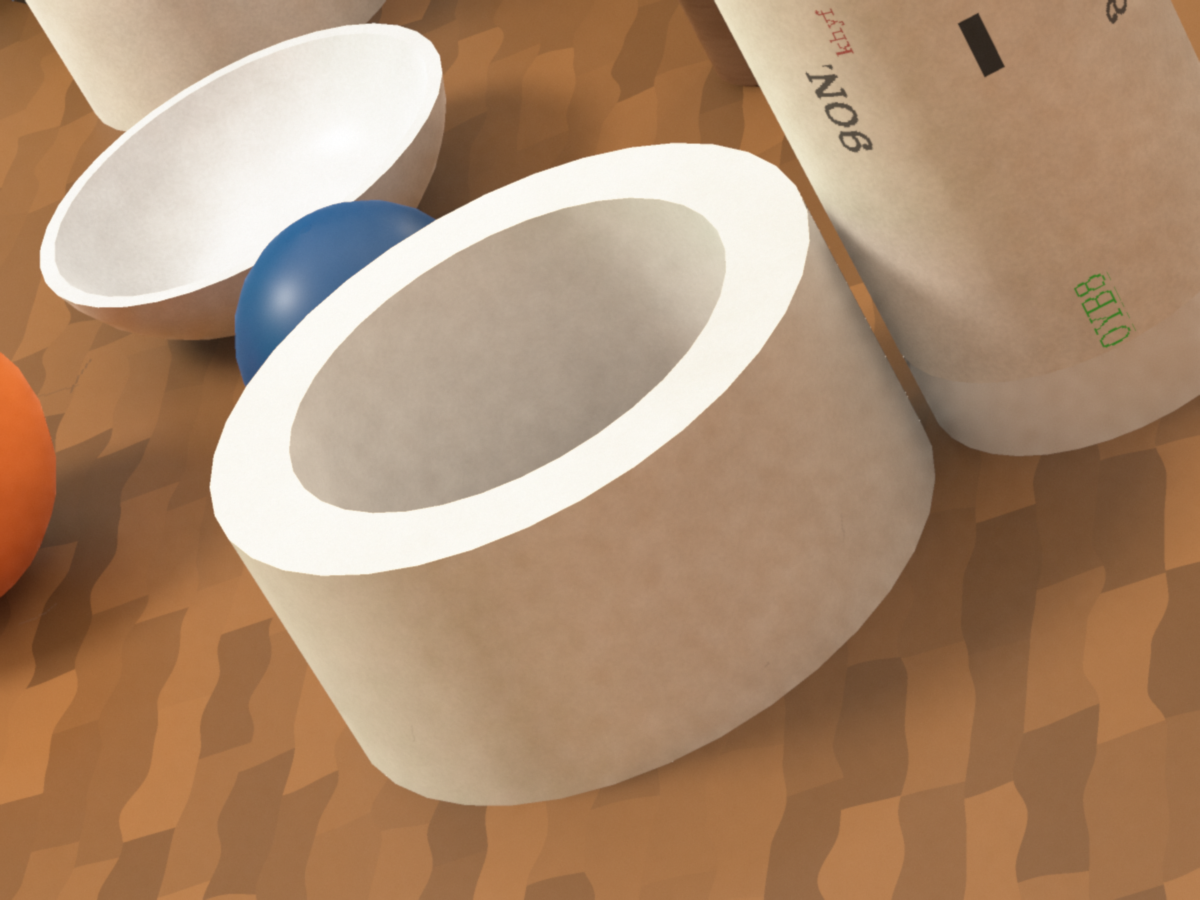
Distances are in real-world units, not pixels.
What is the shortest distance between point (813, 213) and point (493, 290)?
0.078 m

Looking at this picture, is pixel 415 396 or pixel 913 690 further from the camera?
pixel 415 396

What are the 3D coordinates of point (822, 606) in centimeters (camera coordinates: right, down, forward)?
(3.4, 2.4, 70.4)

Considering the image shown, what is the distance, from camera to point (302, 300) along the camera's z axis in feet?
2.573

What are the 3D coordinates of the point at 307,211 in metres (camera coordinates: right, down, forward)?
(-0.056, -0.046, 0.897)

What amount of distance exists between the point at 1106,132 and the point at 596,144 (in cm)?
19.5

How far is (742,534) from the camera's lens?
69.2cm

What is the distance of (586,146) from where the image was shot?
87.4 centimetres

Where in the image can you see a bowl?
(243, 175)

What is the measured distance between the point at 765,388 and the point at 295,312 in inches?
4.77

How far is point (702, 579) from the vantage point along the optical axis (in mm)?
691

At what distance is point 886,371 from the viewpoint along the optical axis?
2.386 ft

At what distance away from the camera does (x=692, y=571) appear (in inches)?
27.16

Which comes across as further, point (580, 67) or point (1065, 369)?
point (580, 67)

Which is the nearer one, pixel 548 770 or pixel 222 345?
pixel 548 770

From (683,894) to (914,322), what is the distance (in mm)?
101

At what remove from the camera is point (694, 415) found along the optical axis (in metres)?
0.683

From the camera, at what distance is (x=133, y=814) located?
2.498ft
